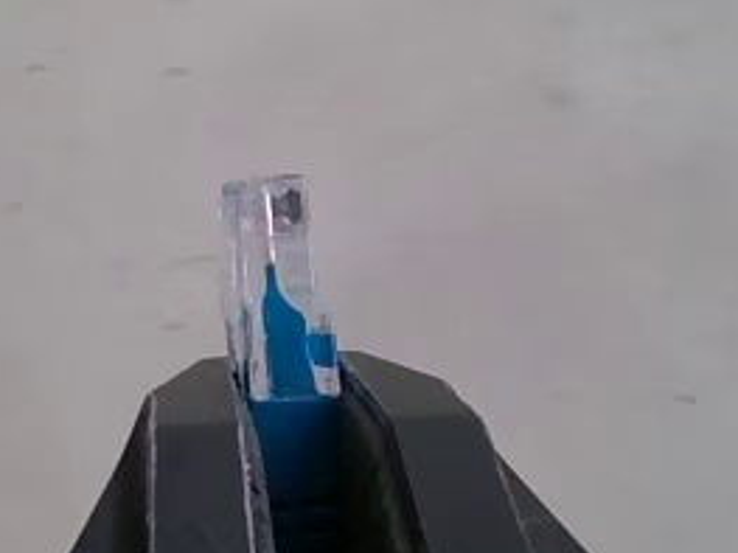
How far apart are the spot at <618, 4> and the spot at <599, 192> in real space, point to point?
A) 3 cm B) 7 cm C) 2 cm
A

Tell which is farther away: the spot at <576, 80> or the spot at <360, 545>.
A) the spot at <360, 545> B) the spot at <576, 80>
B

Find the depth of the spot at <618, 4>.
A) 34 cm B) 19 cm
B

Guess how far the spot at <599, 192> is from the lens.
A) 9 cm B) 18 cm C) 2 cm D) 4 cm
B

